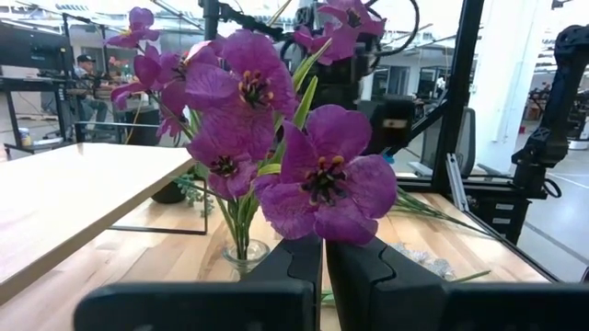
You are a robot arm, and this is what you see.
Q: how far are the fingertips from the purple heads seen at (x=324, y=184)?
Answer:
Around 2.4 centimetres, I'd say.
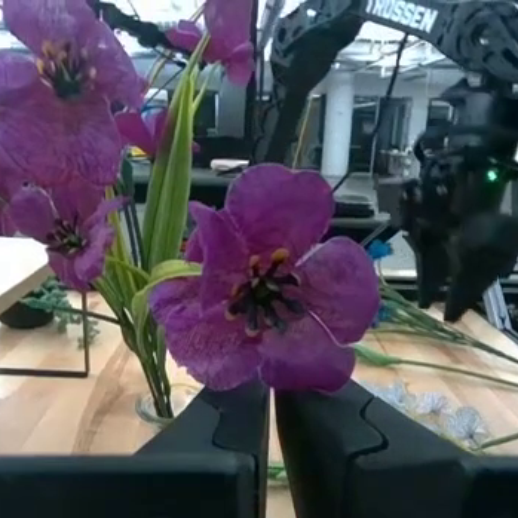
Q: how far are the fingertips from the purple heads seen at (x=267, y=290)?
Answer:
Around 3.5 centimetres, I'd say.
